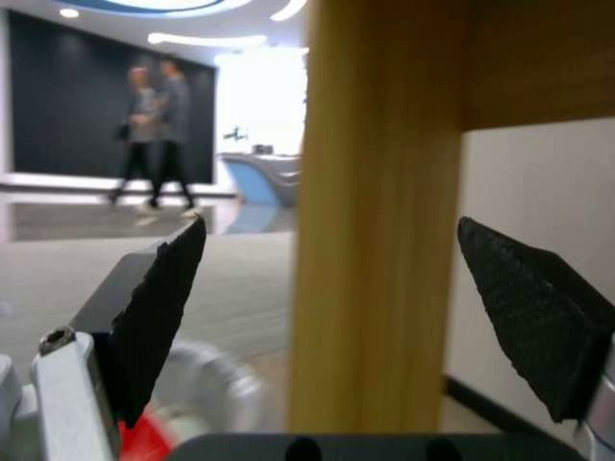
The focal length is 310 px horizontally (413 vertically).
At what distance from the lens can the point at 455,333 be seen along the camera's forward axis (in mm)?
916

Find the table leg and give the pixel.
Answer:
[378,255]
